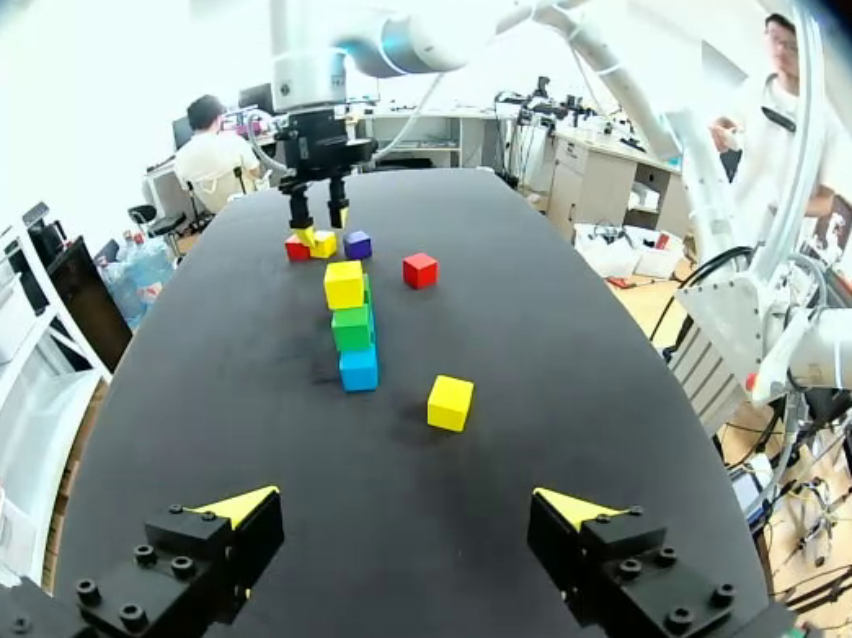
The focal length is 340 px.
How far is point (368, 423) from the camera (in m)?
0.29
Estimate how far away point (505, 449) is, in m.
0.27
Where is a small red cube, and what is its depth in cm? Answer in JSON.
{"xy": [418, 266], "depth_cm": 40.2}
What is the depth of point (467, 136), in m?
2.40
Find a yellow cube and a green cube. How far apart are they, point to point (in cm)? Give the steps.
Yellow cube: pixel (451, 394), depth ~ 27.6 cm
Green cube: pixel (350, 323), depth ~ 28.7 cm
Difference in the image plane ~ 10.2 cm
Depth difference = 28.7 - 27.6 = 1.1 cm
Distance = sqrt(difference in the image plane**2 + depth difference**2) = sqrt(10.2**2 + 1.1**2) = 10.3 cm
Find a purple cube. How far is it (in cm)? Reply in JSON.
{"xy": [358, 242], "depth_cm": 45.1}
